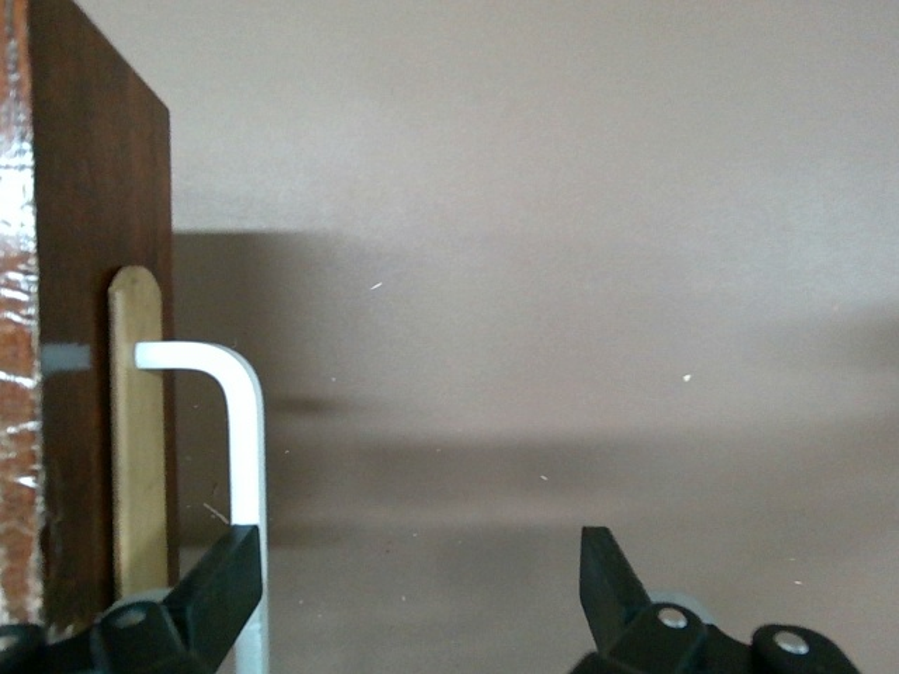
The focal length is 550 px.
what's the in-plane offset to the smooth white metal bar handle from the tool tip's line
Slide 53 mm to the left and 58 mm up.
